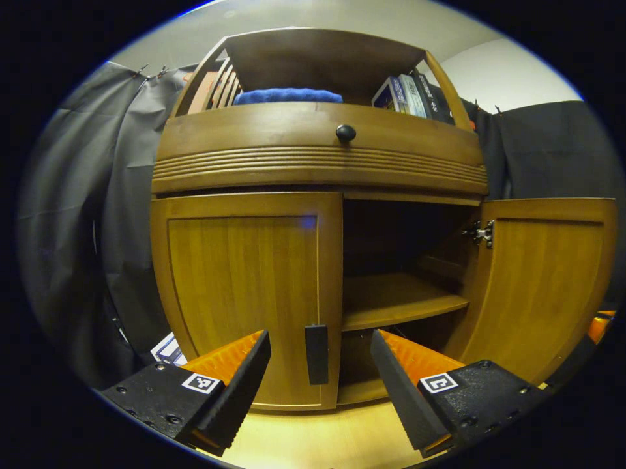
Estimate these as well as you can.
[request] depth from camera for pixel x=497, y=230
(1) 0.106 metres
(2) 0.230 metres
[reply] 2
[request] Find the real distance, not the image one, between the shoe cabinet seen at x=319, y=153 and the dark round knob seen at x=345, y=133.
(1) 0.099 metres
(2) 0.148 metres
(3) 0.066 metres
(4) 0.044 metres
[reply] 4
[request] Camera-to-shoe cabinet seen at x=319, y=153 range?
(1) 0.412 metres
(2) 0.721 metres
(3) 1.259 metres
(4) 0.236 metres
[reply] 4
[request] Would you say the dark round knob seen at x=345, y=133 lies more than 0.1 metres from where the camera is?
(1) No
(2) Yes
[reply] 2
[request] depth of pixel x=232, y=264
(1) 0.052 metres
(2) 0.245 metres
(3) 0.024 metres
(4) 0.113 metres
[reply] 2
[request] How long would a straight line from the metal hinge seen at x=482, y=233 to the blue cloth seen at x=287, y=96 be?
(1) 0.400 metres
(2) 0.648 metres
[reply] 1
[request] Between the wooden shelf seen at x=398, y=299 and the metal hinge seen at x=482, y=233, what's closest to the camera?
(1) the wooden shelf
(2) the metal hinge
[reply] 2
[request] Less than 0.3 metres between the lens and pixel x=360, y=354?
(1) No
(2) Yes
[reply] 1
